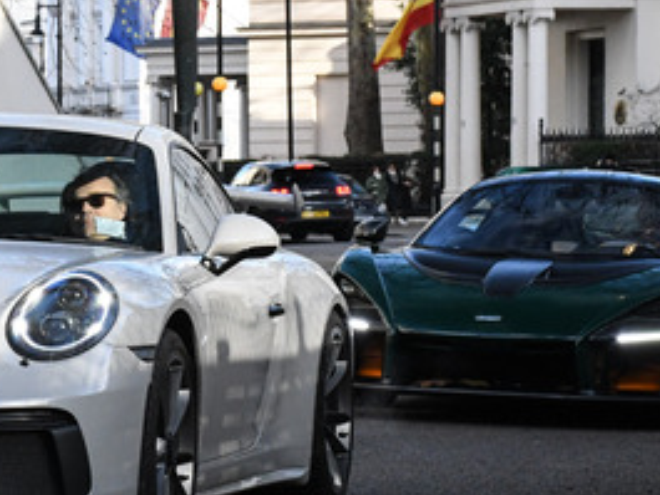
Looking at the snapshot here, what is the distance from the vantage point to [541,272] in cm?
1453

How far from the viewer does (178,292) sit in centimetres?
835

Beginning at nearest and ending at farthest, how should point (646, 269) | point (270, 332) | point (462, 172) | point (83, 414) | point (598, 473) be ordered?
point (83, 414) → point (270, 332) → point (598, 473) → point (646, 269) → point (462, 172)

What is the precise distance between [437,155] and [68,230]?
6179 cm

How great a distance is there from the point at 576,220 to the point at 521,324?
135 cm

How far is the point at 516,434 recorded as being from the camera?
14046mm

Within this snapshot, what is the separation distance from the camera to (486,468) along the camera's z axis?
12.2 metres

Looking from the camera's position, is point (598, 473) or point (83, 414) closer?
point (83, 414)

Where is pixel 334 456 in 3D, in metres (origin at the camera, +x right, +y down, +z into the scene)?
(0.02, 0.74, 10.32)

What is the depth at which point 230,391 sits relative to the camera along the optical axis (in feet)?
29.6

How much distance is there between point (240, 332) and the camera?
9.12 m

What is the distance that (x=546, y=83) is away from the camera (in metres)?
69.1

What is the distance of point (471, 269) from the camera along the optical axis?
1482 cm

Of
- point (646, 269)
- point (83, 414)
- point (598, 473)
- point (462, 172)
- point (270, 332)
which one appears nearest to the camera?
point (83, 414)

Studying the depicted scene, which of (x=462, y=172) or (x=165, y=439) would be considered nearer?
(x=165, y=439)

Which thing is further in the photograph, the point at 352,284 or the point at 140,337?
the point at 352,284

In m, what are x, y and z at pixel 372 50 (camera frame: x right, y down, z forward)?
(1.06, -4.93, 72.94)

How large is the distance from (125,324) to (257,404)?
61.8 inches

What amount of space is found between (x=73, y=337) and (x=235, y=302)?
1368 millimetres

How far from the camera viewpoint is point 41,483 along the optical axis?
7.66 m

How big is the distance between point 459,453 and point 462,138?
60015mm

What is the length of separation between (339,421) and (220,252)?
171 cm

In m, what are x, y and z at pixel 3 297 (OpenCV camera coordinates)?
(-0.88, 0.13, 7.80)
